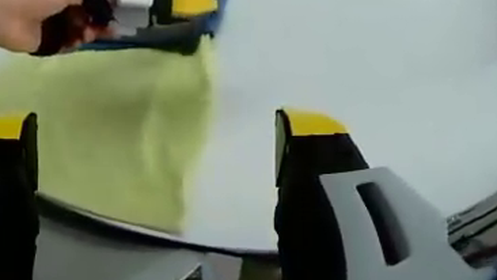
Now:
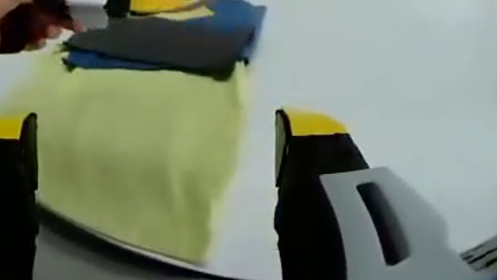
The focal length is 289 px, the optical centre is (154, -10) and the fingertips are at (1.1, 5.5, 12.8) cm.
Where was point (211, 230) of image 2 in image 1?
[184, 200]
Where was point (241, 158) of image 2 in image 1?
[210, 130]
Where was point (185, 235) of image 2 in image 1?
[160, 207]
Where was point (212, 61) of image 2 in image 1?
[178, 37]
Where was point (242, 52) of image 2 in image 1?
[207, 26]
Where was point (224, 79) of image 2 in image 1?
[190, 53]
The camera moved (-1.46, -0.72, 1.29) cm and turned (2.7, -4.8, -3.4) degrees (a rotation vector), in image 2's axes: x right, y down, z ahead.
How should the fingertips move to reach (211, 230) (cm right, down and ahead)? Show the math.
Same point in image 1: (184, 200)
Lens distortion: too large to triangulate
Depth by eye ~ 16.9 cm
Right of the camera ~ 4.6 cm
Down from the camera ~ 19.3 cm
Offset = (right, down, depth) - fingertips = (4.6, 19.3, 16.9) - (1.1, 5.5, 12.8) = (3.5, 13.8, 4.1) cm
Between the fingers? no
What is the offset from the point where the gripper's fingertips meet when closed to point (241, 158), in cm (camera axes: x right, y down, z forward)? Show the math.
Same point in image 1: (210, 130)
Lens distortion: too large to triangulate
Depth by eye ~ 23.3 cm
Right of the camera ~ 8.3 cm
Down from the camera ~ 16.1 cm
Offset = (right, down, depth) - fingertips = (8.3, 16.1, 23.3) - (1.1, 5.5, 12.8) = (7.2, 10.6, 10.5) cm
Between the fingers? no
